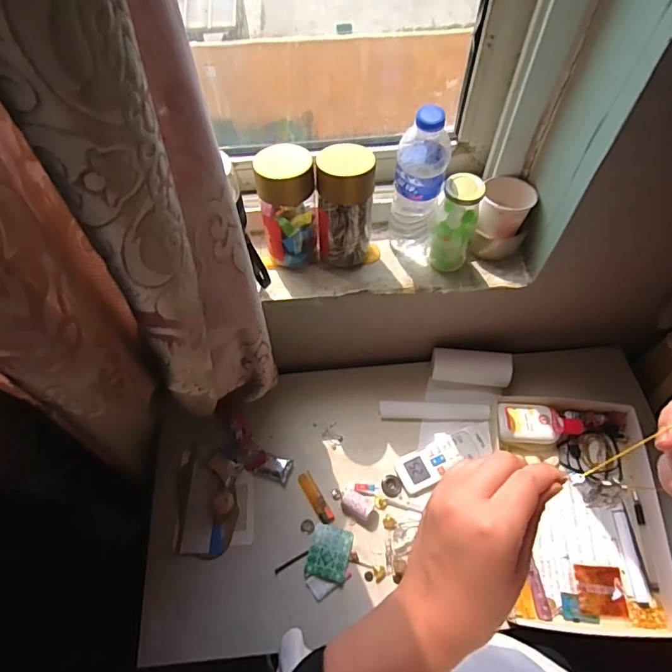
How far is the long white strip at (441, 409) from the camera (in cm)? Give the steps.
Endpoints: (379, 409), (490, 413)
Physical size ≈ 18.2 cm
Size in pixels = √((490 - 379)² + (413 - 409)²) = 111 px
Focal length ≈ 480 px
Depth = focal length · physical size / size in pixels = 480 · 18.2 / 111 = 78.7 cm
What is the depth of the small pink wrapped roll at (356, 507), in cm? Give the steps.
Endpoints: (341, 499), (373, 510)
Physical size ≈ 4.9 cm
Size in pixels = √((373 - 341)² + (510 - 499)²) = 34 px
Depth = focal length · physical size / size in pixels = 480 · 4.9 / 34 = 69.2 cm
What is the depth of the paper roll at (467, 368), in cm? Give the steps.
Endpoints: (432, 363), (513, 371)
Physical size ≈ 13.4 cm
Size in pixels = √((513 - 432)² + (371 - 363)²) = 81 px
Depth = focal length · physical size / size in pixels = 480 · 13.4 / 81 = 79.4 cm
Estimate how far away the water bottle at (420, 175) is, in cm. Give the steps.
Endpoints: (430, 104), (413, 242)
Physical size ≈ 17.7 cm
Size in pixels = √((430 - 413)² + (242 - 104)²) = 139 px
Depth = focal length · physical size / size in pixels = 480 · 17.7 / 139 = 61.1 cm
